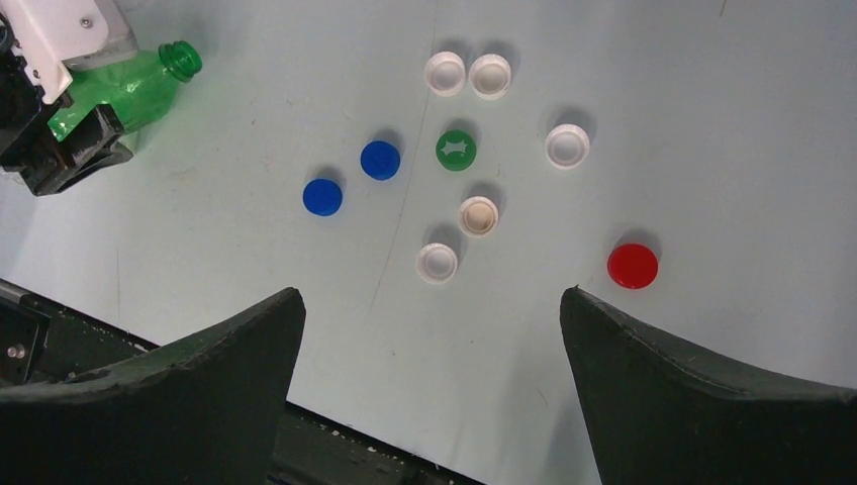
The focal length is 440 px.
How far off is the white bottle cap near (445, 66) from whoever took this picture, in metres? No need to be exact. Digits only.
0.34
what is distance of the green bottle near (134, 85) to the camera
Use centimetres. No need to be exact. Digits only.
35
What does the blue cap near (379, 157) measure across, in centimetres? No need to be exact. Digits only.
3
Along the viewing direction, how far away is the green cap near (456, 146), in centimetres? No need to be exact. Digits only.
33
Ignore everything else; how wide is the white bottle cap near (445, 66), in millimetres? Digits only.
31
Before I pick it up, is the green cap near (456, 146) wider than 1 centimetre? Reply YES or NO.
YES
